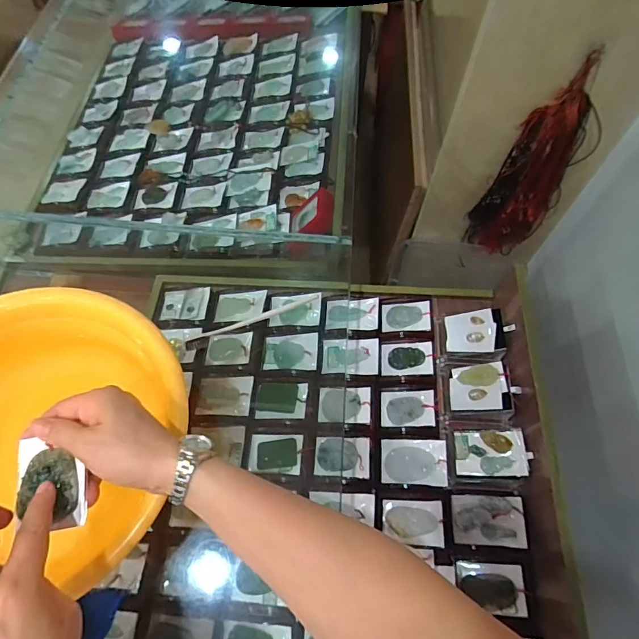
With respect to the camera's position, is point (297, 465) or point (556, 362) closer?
point (297, 465)

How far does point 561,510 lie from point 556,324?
1.908 ft

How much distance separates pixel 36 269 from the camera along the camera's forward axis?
2.352 ft

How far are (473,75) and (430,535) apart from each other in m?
0.72

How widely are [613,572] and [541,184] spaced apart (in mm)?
686

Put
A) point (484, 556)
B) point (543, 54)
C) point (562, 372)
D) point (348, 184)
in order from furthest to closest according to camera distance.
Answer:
point (562, 372)
point (543, 54)
point (348, 184)
point (484, 556)

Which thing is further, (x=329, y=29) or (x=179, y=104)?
(x=329, y=29)

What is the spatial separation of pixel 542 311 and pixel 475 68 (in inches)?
21.29

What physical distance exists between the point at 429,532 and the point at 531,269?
0.83 meters

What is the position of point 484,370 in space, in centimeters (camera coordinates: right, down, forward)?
(21.5, 6.6, 57.5)

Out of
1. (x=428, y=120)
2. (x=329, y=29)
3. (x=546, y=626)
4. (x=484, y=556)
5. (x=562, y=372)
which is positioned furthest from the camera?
(x=428, y=120)

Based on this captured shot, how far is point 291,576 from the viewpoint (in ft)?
0.97

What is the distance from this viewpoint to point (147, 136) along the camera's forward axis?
804 mm

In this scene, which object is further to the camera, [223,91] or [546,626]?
[223,91]

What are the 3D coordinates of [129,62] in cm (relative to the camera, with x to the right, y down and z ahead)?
(-39.7, -53.9, 92.6)

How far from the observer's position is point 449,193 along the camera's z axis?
1.00m

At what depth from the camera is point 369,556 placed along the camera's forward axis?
11.35 inches

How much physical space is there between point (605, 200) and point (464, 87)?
325 millimetres

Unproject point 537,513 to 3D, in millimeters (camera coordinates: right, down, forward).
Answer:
(248, 220, 503)

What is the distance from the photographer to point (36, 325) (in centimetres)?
44.4

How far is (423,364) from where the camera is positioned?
1.997ft

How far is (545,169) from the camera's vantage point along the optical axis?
31.54 inches

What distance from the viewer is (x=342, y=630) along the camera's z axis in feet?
0.92
